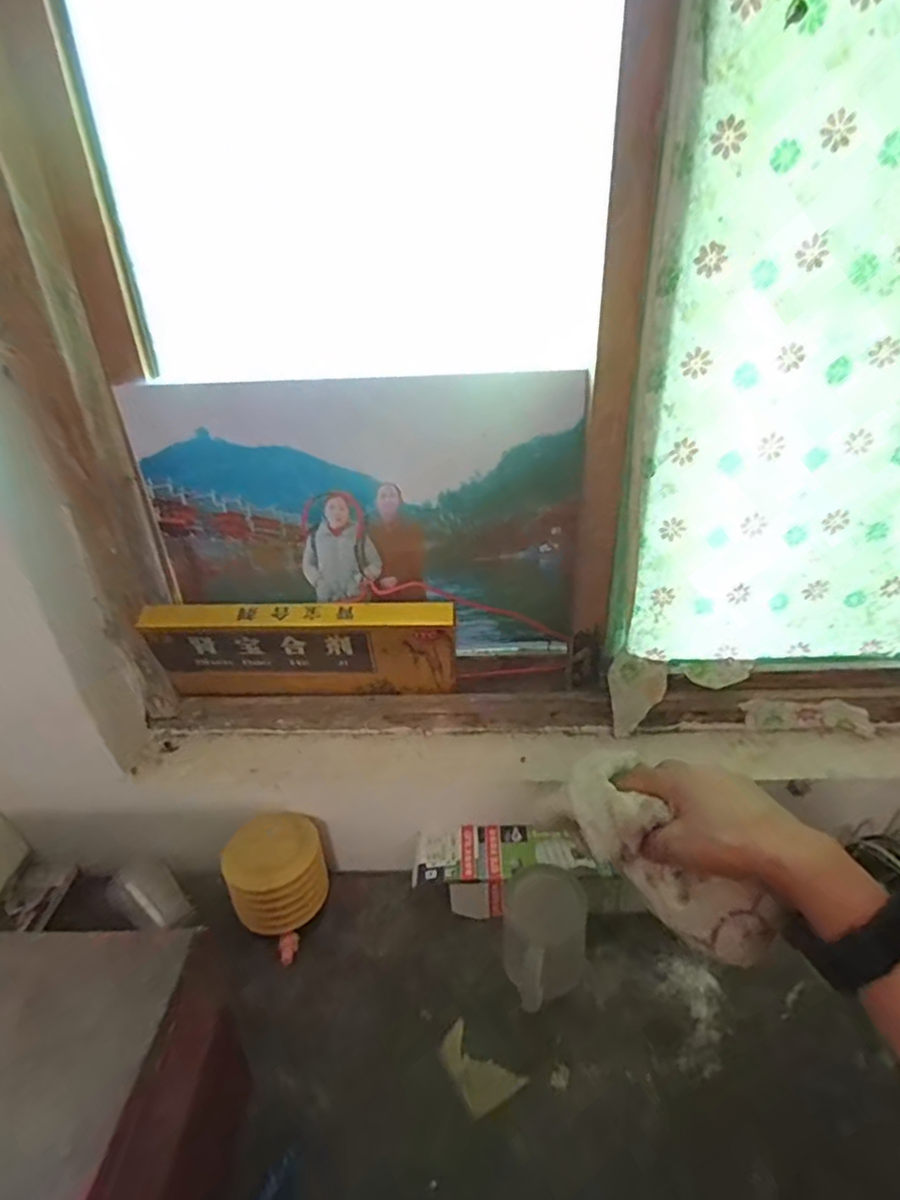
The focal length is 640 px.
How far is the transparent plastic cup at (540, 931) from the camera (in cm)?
57.7
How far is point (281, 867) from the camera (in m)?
0.603
